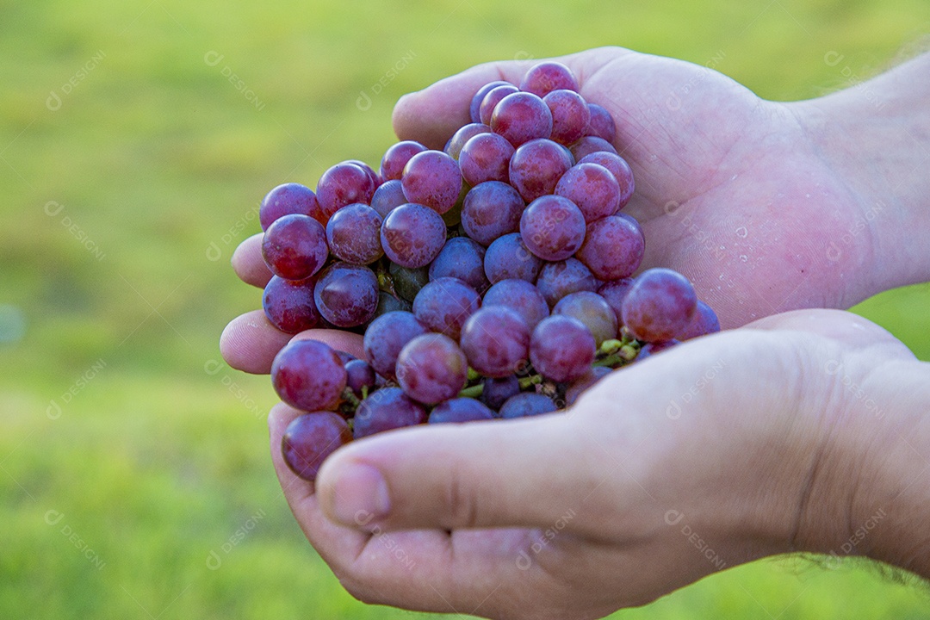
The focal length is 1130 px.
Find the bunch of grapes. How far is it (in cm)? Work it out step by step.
Pixel: (465, 274)
Edges: (271, 367), (632, 192)
Size in the image = sqrt((632 - 271)^2 + (367 - 192)^2) = 401 px
Actual size ≈ 11.0 cm
Distance = focal length * actual size / size in the image = 1130 * 11.0 / 401 = 31.0 cm
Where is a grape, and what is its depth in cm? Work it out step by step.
Pixel: (308, 375)
Edges: (276, 355), (339, 395)
Size in the image = sqrt((339 - 276)^2 + (395 - 355)^2) = 75 px
Actual size ≈ 1.9 cm
Distance = focal length * actual size / size in the image = 1130 * 1.9 / 75 = 28.6 cm
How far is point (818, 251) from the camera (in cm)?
35.7
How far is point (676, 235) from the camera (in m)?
0.371
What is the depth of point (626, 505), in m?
0.250
